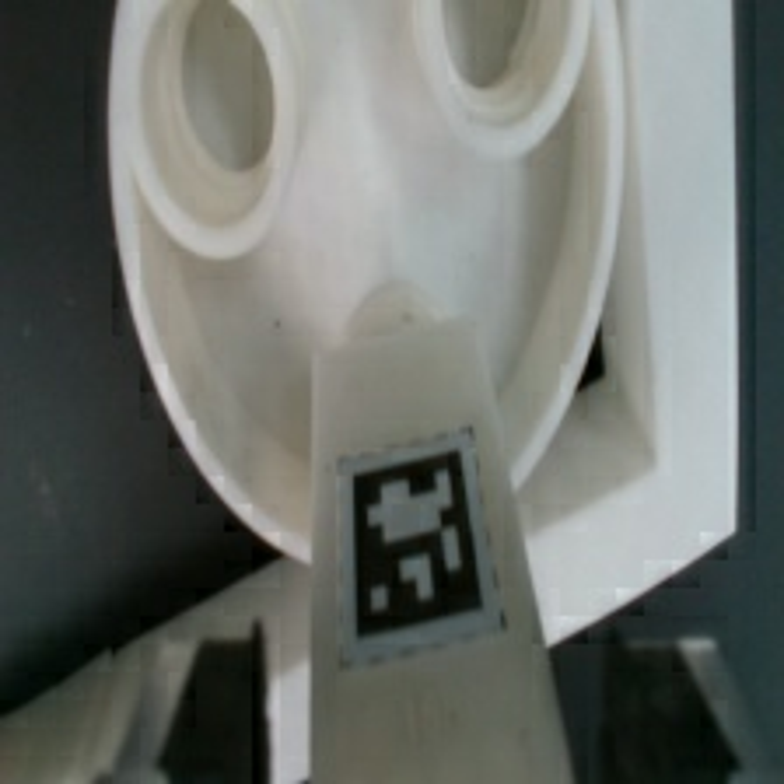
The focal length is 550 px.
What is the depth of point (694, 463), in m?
0.14
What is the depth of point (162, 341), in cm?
11.6
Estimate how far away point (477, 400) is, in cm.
10.8
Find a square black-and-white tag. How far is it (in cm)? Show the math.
Position in the image: (418, 568)
Endpoints: (341, 559), (483, 536)
Size in the image = sqrt((483 - 341)^2 + (559 - 536)^2) = 144 px
Physical size ≈ 2.4 cm
Distance = focal length * physical size / size in the image = 550 * 2.4 / 144 = 9.2 cm
